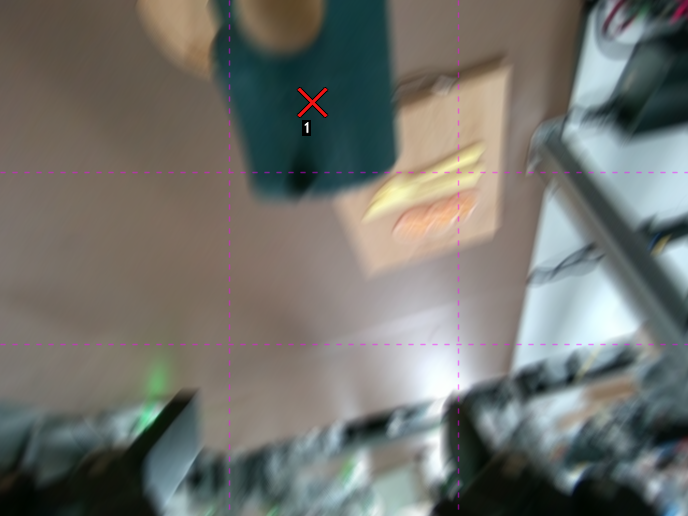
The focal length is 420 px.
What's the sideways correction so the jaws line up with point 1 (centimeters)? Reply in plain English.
Maybe 0.3 centimetres left.
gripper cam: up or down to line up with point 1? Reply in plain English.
It has to go up to point at point 1.
